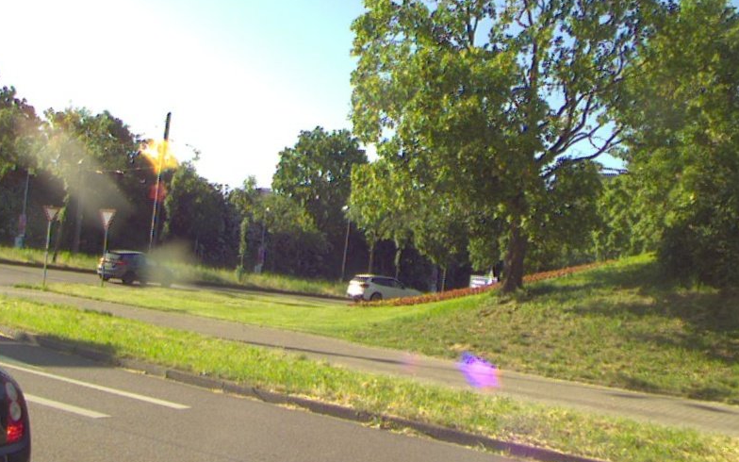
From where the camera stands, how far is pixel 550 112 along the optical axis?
818 inches

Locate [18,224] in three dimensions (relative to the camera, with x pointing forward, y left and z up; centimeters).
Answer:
(7359, 2870, 49)

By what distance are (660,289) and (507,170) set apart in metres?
4.48

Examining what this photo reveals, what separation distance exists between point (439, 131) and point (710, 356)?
22.7 feet

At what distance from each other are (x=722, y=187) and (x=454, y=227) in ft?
62.0

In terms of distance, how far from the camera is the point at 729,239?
2166cm

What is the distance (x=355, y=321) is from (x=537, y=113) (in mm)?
9116

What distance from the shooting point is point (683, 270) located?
23.1 meters

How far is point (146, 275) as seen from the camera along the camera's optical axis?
41.3 metres

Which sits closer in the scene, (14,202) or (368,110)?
(368,110)

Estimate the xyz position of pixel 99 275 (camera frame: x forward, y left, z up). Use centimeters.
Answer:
(4060, 1210, -192)

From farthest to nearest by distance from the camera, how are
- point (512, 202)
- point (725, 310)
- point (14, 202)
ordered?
1. point (14, 202)
2. point (512, 202)
3. point (725, 310)

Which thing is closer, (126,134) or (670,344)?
(670,344)

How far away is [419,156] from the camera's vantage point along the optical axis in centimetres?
2101

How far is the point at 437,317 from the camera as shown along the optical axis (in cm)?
2495

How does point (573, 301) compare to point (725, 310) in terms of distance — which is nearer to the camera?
point (725, 310)

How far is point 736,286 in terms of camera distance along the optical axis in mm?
21710

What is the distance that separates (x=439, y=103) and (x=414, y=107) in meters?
2.49

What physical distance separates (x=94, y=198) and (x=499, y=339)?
57.2m

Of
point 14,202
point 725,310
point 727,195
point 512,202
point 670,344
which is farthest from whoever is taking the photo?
point 14,202

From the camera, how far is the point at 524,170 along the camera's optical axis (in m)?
20.0

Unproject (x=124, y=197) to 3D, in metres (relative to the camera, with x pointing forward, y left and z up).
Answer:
(74.97, 20.15, 2.66)

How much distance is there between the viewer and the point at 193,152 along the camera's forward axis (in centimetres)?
6227
